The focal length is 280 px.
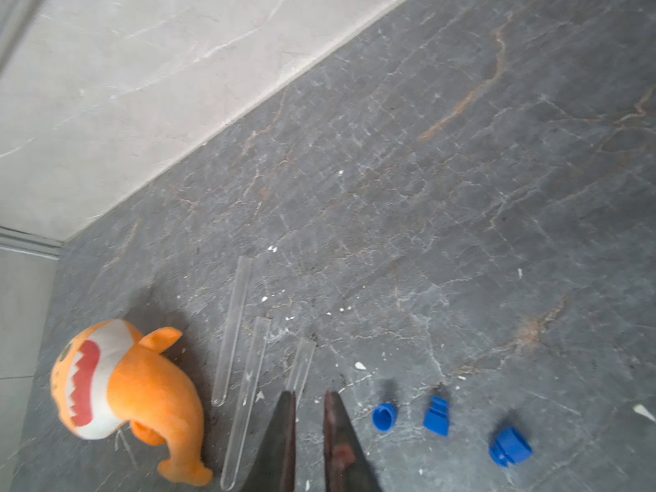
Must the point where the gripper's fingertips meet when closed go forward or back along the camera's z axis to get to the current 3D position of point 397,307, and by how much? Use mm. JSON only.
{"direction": "forward", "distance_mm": 133}

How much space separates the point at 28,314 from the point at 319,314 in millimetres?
744

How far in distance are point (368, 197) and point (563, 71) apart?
0.540 ft

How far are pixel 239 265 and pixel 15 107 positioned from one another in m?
0.395

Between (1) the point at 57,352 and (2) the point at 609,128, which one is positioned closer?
(2) the point at 609,128

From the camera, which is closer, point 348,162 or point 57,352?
point 348,162

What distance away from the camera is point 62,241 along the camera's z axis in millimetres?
649

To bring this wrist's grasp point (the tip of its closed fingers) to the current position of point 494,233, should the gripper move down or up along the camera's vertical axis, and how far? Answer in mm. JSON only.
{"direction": "up", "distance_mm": 59}

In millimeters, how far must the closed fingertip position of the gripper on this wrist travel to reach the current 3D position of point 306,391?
168

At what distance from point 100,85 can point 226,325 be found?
34.9cm

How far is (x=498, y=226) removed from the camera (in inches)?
8.19

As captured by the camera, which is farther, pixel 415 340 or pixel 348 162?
pixel 348 162

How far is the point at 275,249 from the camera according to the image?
0.304 metres

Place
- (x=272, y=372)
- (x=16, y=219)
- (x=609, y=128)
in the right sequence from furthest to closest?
(x=16, y=219) > (x=272, y=372) > (x=609, y=128)

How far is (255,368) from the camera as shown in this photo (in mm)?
277

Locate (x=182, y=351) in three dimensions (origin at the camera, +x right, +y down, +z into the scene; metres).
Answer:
(-0.182, 0.123, 0.334)

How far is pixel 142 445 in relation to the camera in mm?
330

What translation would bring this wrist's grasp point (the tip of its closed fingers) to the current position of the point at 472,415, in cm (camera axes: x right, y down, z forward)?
(10.0, 5.5, 9.4)

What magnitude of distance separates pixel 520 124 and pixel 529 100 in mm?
20

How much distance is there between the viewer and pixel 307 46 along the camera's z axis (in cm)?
33.9

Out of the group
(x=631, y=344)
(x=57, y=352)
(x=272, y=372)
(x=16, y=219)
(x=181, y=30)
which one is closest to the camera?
(x=631, y=344)

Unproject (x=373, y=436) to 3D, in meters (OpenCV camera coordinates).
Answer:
(0.034, 0.137, 0.213)

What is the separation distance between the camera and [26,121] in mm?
384

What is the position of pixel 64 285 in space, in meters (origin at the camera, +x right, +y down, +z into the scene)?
(-0.574, 0.080, 0.568)

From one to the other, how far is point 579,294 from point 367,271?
0.456 feet

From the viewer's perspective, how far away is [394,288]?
23.3 centimetres

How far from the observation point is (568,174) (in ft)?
0.644
